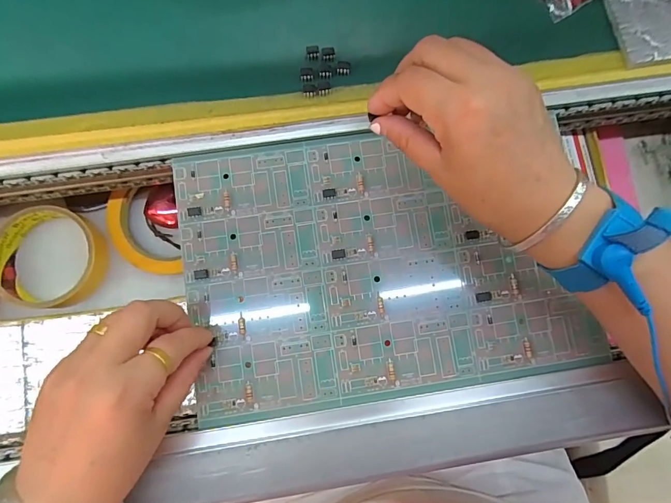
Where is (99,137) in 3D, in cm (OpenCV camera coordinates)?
(-16.4, -7.9, 28.4)

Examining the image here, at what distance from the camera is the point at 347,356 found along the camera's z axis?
10.96 inches

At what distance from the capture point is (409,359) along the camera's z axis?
0.280 meters

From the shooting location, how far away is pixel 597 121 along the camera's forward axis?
343 millimetres

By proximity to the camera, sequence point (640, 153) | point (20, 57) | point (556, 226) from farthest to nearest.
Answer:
point (640, 153), point (20, 57), point (556, 226)

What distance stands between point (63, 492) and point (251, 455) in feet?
0.333

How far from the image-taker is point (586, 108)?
314 mm

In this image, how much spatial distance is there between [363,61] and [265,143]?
0.091 meters

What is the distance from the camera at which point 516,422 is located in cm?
26.9

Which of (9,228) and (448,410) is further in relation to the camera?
(9,228)

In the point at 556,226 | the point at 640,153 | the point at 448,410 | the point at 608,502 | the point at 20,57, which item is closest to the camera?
the point at 556,226

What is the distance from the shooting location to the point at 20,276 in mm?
356

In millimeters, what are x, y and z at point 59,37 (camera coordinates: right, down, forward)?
(-219, -171, 324)

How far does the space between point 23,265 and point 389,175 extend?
0.329 m

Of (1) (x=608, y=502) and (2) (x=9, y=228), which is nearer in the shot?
(2) (x=9, y=228)

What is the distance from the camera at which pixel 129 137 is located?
284 millimetres

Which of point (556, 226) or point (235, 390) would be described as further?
point (235, 390)

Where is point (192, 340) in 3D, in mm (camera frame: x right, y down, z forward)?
(-87, 54, 247)

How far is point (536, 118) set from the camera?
7.90 inches

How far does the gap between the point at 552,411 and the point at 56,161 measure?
1.246ft

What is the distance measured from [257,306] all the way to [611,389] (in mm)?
247

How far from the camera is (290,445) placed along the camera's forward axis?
0.852 feet

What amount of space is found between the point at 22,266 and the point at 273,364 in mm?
256
